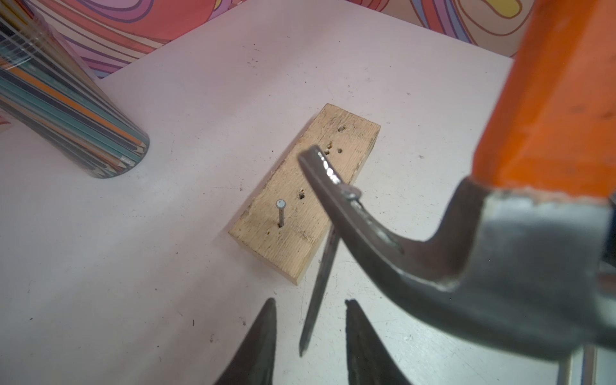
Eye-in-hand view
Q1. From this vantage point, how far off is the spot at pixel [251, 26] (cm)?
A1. I'd estimate 46.6 centimeters.

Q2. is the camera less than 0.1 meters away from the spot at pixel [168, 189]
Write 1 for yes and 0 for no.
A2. 0

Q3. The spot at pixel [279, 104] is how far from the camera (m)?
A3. The spot at pixel [279, 104] sits about 0.348 meters away.

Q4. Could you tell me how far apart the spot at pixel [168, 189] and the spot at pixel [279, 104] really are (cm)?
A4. About 19.7 centimeters.

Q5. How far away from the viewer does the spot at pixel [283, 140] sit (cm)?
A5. Depth: 31.2 centimeters.

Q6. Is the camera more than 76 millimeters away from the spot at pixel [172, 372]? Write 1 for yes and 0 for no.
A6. 1

